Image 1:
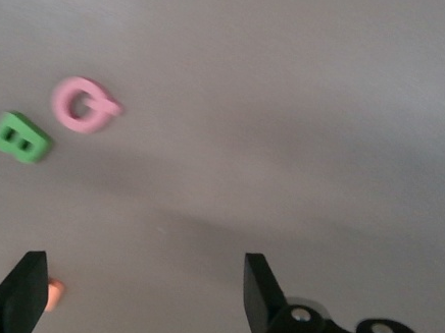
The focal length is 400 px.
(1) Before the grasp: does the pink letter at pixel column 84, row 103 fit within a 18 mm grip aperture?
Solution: no
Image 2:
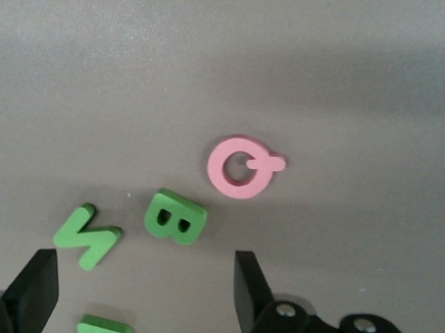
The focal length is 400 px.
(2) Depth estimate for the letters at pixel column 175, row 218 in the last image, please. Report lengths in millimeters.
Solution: 217 mm or so.
